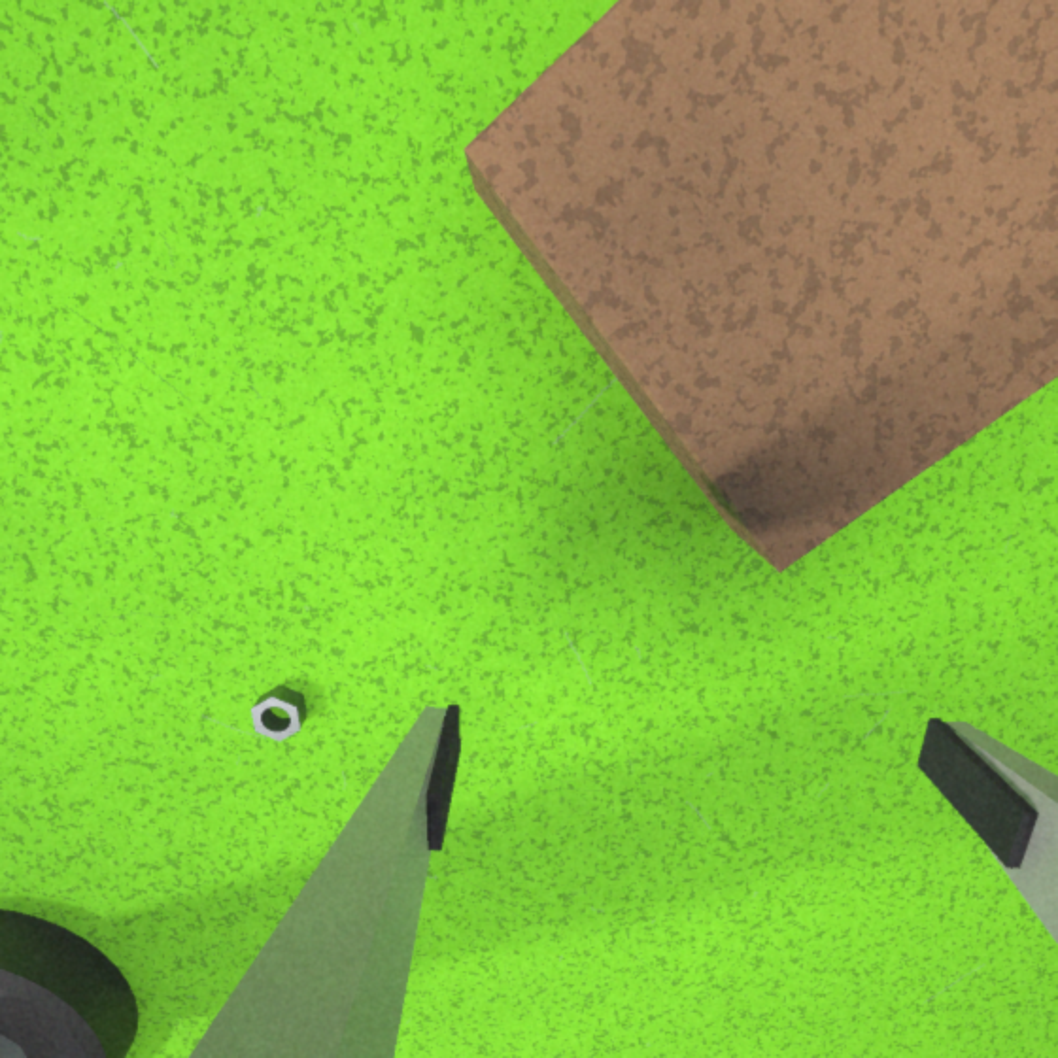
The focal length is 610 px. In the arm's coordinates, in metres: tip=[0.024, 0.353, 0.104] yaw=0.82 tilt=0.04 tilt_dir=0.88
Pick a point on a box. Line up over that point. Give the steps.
Box: at (798, 235)
Spot straight below the gripper: (616, 566)
Gap right in the picture ~ 0.023 m
Gap up in the picture ~ 0.079 m
Picture right, in the arm's axes = (cos(yaw), sin(yaw)) = (cos(0.82), sin(0.82)) = (0.682, 0.731)
Picture up, in the arm's axes = (-sin(yaw), cos(yaw)) = (-0.731, 0.682)
Move = gap right * picture right + gap up * picture up = 0.023 * (0.682, 0.731) + 0.079 * (-0.731, 0.682) = (-0.042, 0.071) m
Target = tip + move = (0.024, 0.353) + (-0.042, 0.071) = (-0.018, 0.424) m
Length of the move = sqrt((-0.042)**2 + 0.071**2) = 0.082 m
Lined up to begin with (within 0.02 m)? 0.082 >= 0.02, so no
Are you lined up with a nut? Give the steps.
Nut: at (276, 722)
Spot straight below the gripper: (616, 566)
Gap right in the picture ~ -0.098 m
Gap up in the picture ~ -0.049 m
Picture right, in the arm's axes = (cos(yaw), sin(yaw)) = (cos(0.82), sin(0.82)) = (0.682, 0.731)
Picture up, in the arm's axes = (-sin(yaw), cos(yaw)) = (-0.731, 0.682)
Move = gap right * picture right + gap up * picture up = -0.098 * (0.682, 0.731) + (-0.049) * (-0.731, 0.682) = (-0.031, -0.105) m
Target = tip + move = (0.024, 0.353) + (-0.031, -0.105) = (-0.007, 0.248) m
Length of the move = sqrt((-0.031)**2 + (-0.105)**2) = 0.109 m
Lined up (within 0.02 m)? 0.109 >= 0.02, so no
